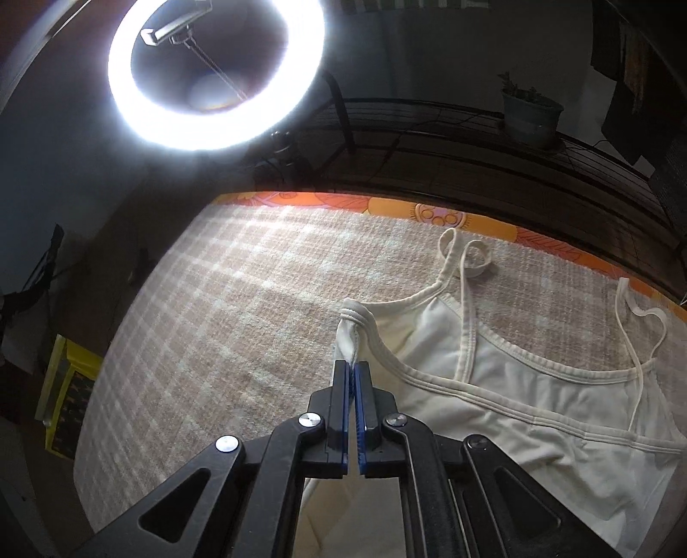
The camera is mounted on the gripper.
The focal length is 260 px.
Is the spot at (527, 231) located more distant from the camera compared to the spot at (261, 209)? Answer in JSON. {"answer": false}
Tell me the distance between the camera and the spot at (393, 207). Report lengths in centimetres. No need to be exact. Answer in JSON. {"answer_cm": 27}
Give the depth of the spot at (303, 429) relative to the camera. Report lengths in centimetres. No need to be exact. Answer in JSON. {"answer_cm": 7}
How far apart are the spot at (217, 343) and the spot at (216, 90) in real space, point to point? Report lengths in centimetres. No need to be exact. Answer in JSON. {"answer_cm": 28}
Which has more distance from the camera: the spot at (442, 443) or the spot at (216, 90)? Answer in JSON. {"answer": "spot at (216, 90)"}
